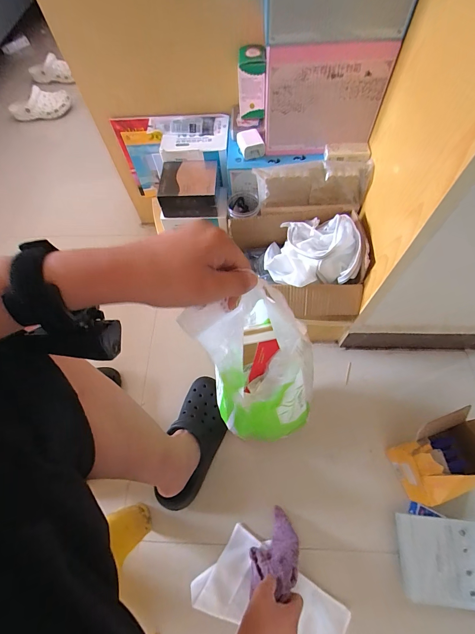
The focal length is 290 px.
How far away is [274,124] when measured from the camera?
52.9cm

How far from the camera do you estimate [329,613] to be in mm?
520

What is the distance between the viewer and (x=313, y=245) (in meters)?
0.586

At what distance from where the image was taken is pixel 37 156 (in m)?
1.298

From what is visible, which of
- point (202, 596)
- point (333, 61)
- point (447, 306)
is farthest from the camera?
point (447, 306)

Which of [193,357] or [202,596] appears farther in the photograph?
[193,357]

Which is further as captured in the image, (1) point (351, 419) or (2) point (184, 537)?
(1) point (351, 419)

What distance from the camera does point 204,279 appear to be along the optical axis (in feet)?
0.711

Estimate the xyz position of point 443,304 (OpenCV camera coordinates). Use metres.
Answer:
(0.443, -0.027, 0.633)

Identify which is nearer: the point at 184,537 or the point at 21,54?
the point at 184,537

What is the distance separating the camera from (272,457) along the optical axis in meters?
0.653

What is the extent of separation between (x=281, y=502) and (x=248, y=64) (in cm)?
83.2

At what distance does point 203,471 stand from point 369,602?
0.374 m

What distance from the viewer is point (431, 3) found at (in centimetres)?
36.6

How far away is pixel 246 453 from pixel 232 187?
0.578 meters

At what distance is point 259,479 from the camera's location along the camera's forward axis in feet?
2.081

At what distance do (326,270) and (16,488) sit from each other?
53.8 cm

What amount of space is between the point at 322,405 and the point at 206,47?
747 millimetres

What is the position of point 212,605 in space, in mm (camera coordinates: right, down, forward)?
(-46, 523, 534)

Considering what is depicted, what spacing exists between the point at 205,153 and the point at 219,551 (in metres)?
0.802

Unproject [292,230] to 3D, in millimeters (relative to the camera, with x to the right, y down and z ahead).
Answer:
(109, -174, 589)

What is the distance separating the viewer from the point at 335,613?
520 mm

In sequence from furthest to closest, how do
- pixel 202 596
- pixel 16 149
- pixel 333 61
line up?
1. pixel 16 149
2. pixel 202 596
3. pixel 333 61
